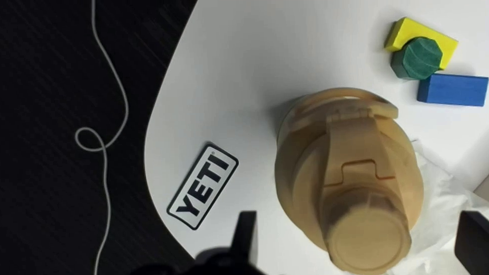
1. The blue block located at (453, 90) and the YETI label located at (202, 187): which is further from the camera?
the YETI label
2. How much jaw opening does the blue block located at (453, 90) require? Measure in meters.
0.030 m
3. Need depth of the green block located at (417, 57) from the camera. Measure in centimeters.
35.9 cm
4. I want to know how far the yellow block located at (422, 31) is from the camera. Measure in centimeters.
36.2 cm
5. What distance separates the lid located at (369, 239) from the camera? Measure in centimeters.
16.5 cm
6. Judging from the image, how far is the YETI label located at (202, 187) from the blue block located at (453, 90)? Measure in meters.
0.291 m
